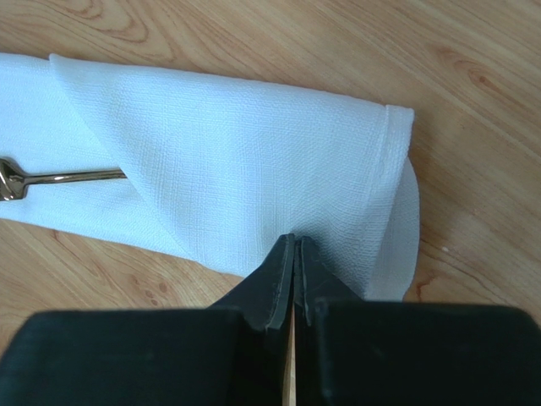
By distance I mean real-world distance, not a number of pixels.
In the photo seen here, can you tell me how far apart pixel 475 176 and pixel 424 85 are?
0.128 ft

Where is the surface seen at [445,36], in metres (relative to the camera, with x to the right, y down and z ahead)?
(0.063, -0.060, 0.126)

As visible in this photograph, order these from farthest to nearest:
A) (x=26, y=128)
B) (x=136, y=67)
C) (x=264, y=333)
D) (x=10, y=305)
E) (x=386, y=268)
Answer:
(x=10, y=305) > (x=26, y=128) > (x=136, y=67) > (x=386, y=268) > (x=264, y=333)

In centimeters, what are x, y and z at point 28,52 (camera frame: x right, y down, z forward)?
(-13.1, -8.1, 20.4)

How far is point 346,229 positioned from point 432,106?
5.6 centimetres

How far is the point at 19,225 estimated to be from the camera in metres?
0.231

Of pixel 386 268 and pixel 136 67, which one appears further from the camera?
pixel 136 67

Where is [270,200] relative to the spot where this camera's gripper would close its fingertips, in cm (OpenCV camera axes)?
(-0.9, -1.8, -0.4)

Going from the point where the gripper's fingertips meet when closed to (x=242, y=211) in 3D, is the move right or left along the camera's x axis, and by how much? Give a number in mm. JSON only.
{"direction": "left", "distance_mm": 21}

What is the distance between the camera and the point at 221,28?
0.158 meters

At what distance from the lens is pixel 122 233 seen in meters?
0.186

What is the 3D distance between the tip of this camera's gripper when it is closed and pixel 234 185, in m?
0.034

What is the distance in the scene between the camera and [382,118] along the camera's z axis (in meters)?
0.126

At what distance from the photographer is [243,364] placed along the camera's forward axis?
1.73 inches

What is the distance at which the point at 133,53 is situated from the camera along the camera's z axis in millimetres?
178

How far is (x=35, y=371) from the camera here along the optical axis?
3.2cm

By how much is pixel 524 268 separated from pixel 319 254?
0.251ft

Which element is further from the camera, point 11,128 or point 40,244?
point 40,244

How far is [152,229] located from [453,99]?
0.142 meters

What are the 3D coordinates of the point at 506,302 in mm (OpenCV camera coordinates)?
(91, 38, 133)

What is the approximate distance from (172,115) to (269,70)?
45 millimetres

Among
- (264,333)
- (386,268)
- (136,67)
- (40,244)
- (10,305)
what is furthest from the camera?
(10,305)

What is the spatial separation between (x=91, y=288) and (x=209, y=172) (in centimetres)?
11.8

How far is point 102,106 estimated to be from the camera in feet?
0.538

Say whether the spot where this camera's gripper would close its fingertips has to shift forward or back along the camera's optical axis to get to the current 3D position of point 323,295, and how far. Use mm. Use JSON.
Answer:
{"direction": "back", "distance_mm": 64}

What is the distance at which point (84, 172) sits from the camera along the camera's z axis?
18.2 centimetres

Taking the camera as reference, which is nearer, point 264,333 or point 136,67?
point 264,333
